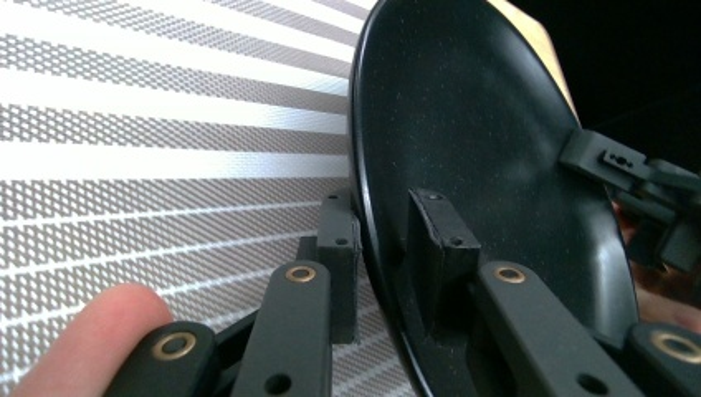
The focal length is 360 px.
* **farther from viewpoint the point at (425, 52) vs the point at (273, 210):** the point at (425, 52)
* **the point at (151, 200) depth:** 11.8 cm
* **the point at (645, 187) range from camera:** 19.5 cm
